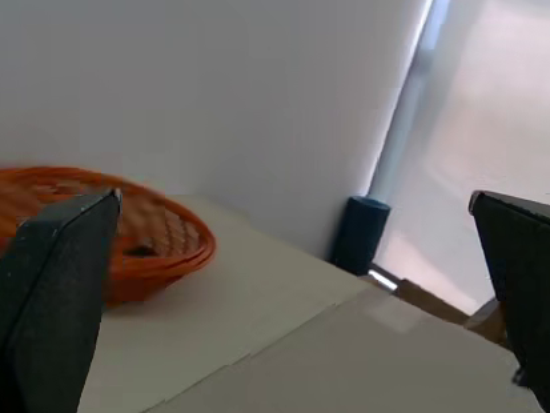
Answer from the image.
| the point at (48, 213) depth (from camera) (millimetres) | 80 |
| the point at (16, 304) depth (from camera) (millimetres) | 62 |
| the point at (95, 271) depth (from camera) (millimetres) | 87 |
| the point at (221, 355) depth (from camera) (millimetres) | 517 |
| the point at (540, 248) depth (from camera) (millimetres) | 81 |
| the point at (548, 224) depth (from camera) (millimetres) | 79 |
